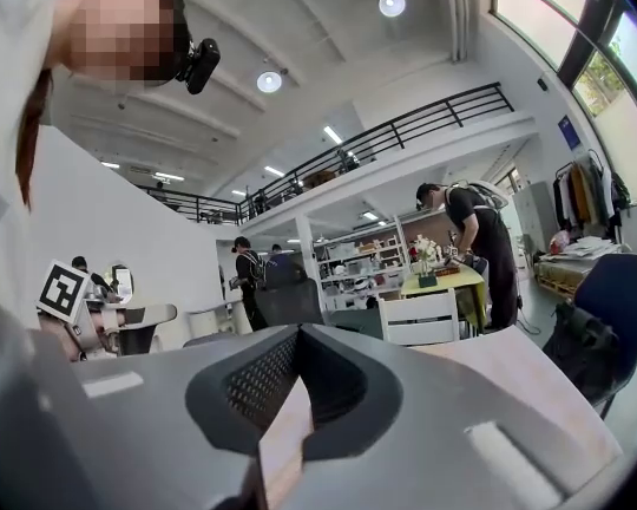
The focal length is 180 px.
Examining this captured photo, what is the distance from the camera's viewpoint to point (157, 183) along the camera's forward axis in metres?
5.368

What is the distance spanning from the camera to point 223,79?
2.990 m

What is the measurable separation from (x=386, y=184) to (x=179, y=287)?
4146 mm

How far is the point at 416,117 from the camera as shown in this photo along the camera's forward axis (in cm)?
295.0

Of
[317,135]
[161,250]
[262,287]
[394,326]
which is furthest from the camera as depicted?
[317,135]

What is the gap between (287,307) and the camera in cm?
131.6

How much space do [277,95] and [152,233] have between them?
5170mm

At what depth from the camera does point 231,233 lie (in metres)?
4.950

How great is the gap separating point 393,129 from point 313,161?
2.011m

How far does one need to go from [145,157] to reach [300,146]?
19.661 ft

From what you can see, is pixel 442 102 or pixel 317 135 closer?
pixel 442 102

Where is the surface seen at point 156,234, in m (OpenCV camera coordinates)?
(-2.565, -0.279, 2.160)

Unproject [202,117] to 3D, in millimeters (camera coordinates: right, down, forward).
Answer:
(-3487, -4157, 3809)

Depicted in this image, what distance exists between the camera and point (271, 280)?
4.289 ft

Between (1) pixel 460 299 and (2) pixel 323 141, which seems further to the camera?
(2) pixel 323 141

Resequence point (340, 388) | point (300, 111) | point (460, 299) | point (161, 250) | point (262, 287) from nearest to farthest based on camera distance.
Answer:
point (340, 388)
point (262, 287)
point (460, 299)
point (161, 250)
point (300, 111)

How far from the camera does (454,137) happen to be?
2.323 meters

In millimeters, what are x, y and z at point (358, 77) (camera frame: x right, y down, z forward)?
(1123, -4442, 3236)

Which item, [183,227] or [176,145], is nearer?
[183,227]

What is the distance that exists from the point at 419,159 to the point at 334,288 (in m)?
3.233

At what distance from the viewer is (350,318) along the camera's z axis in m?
3.475

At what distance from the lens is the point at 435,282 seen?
4.187ft

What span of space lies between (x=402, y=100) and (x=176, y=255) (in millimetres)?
5607
